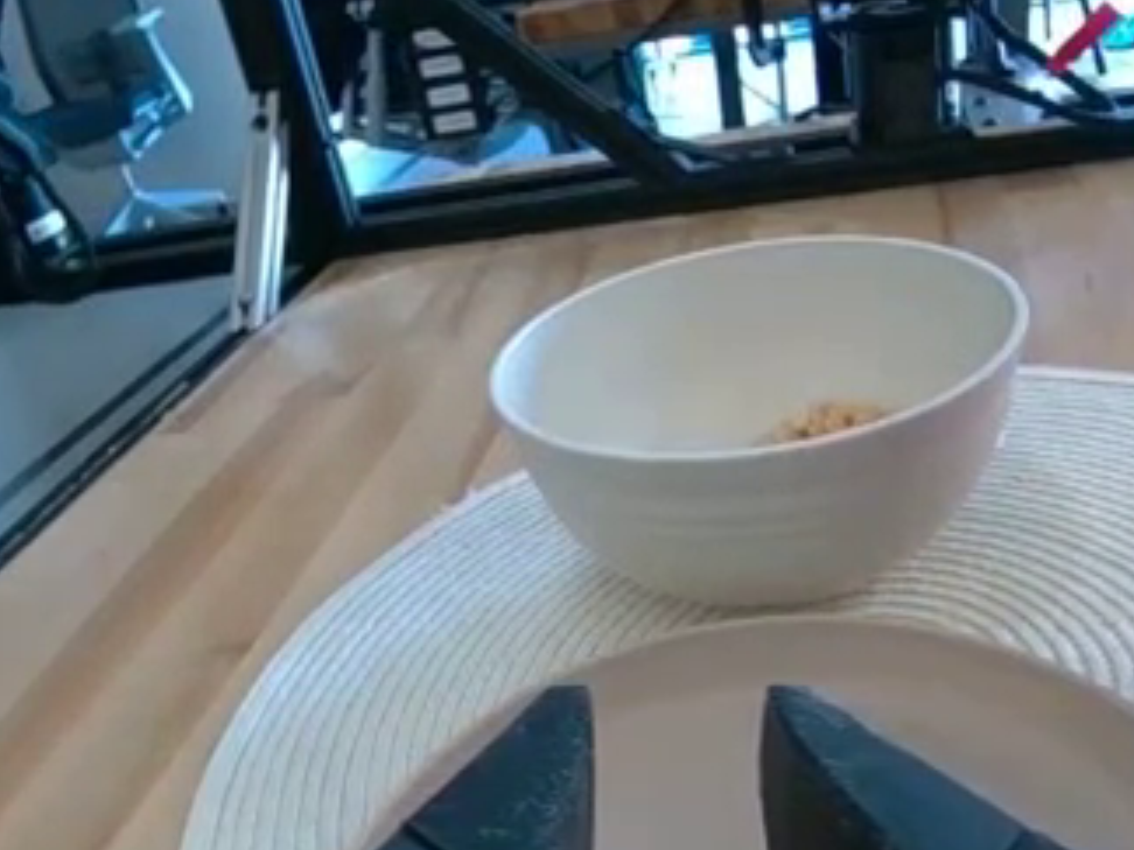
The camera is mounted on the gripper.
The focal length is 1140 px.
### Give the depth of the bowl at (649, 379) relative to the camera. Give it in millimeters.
approximately 384 mm

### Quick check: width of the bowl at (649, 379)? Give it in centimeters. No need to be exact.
approximately 12 cm

